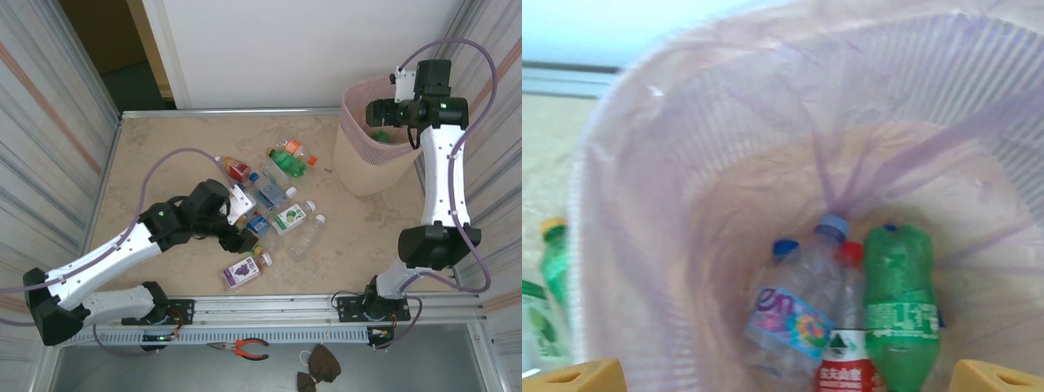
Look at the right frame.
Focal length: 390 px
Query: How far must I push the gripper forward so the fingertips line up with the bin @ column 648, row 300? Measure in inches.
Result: 2.9 in
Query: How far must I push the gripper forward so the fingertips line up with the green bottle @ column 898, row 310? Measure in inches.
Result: 7.3 in
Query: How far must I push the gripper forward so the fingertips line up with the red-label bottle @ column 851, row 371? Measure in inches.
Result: 7.3 in
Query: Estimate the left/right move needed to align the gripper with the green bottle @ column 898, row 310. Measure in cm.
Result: 8.8 cm right
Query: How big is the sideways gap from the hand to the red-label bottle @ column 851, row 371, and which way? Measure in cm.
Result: 5.6 cm right
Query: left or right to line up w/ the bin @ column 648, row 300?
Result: left
